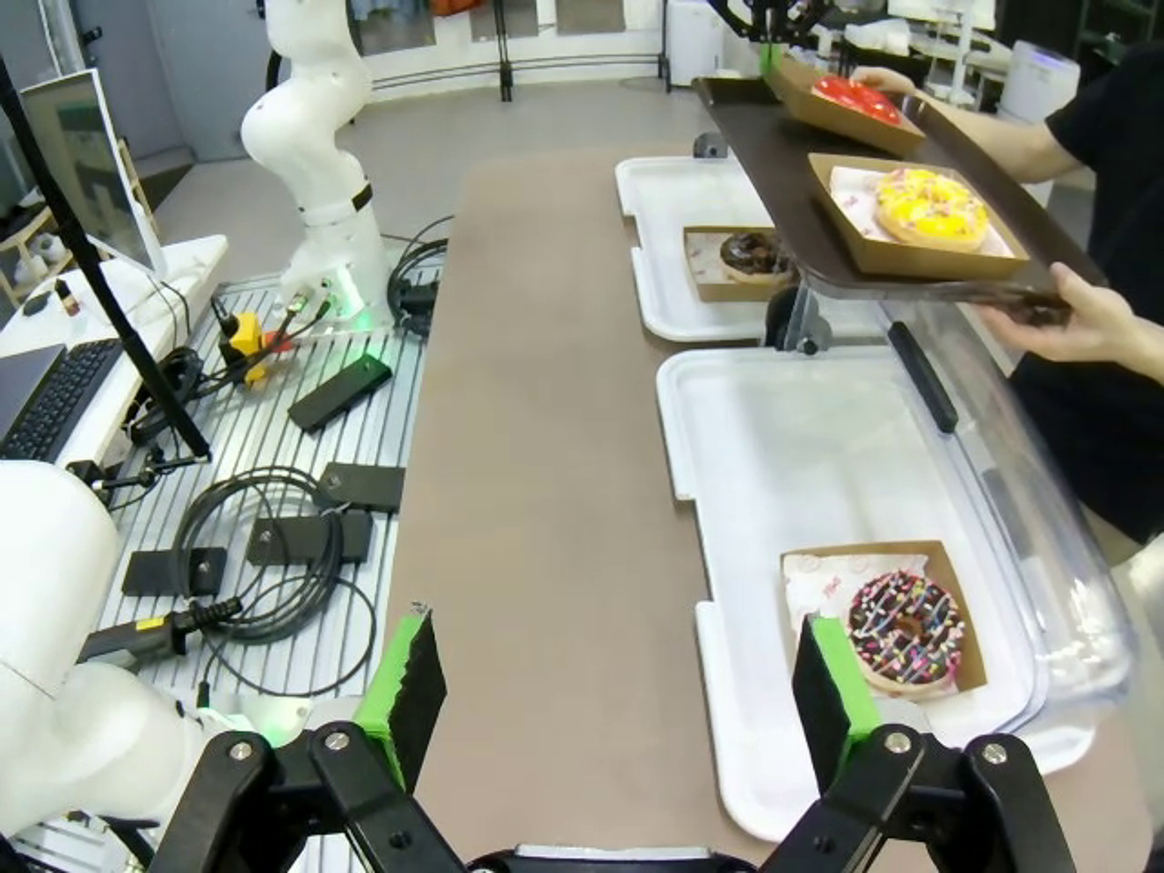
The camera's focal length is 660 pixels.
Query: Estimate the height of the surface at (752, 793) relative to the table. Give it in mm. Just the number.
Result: 20
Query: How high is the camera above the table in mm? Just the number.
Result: 452
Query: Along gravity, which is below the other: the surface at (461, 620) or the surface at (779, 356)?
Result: surface at (461, 620)
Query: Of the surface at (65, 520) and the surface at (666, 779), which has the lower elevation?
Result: surface at (666, 779)
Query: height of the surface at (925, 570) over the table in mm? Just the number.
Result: 29
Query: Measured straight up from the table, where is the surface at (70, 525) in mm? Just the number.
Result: 229
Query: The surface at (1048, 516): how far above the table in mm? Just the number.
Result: 20
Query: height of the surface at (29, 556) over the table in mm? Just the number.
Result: 239
